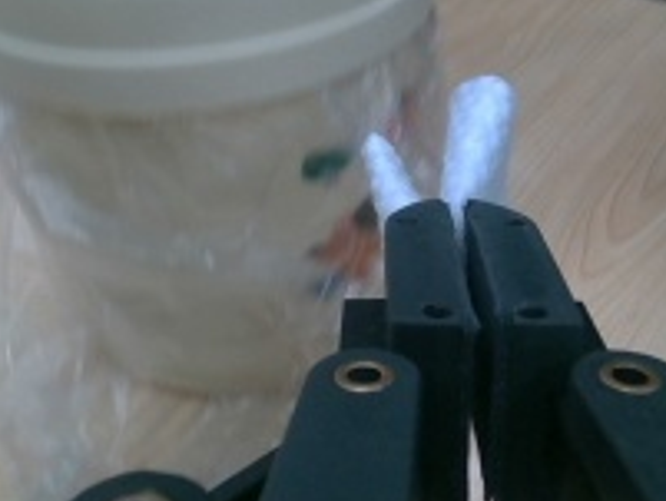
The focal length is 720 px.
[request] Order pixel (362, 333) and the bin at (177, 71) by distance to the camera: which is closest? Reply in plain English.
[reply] The closer one is pixel (362, 333).
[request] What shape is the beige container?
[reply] It is round, roughly like a cylinder.
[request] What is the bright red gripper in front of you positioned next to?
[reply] The gripper is black, not red; it's next to a beige container.
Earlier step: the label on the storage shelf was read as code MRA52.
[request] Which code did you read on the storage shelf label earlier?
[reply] The code on the storage shelf label was MRA52.
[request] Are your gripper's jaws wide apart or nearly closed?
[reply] Nearly closed.
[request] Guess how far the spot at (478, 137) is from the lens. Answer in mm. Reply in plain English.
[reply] The depth is 141 millimeters.
